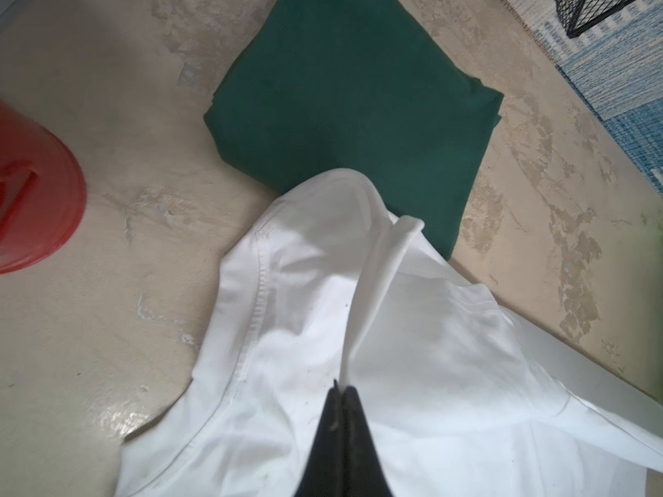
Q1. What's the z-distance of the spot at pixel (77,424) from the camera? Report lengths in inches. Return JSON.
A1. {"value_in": 7.2}

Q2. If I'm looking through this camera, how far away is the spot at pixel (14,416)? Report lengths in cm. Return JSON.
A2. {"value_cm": 17.2}

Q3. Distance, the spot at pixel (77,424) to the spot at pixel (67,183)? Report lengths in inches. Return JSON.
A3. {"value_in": 5.4}

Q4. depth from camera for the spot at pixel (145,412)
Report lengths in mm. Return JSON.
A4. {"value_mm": 194}

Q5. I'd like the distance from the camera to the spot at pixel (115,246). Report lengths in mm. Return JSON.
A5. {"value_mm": 192}

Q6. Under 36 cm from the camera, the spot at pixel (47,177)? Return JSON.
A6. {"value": true}

